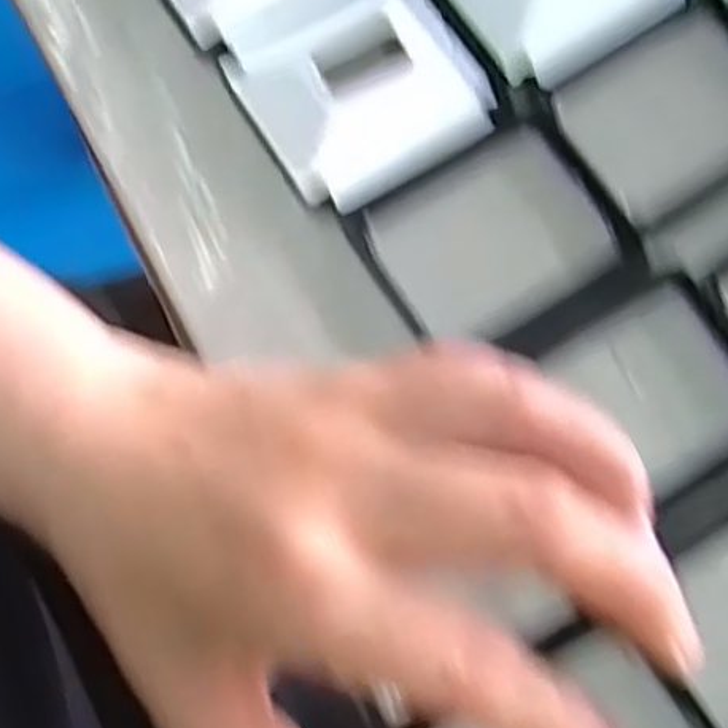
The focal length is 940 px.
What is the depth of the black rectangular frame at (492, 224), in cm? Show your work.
Edge pixels: (406, 309), (596, 203)
Real span ≈ 7.1 cm
Span in the image = √((596 - 406)² + (309 - 203)²) = 218 px
Distance from the camera = focal length · real span / span in the image = 940 · 7.1 / 218 = 30.6 cm
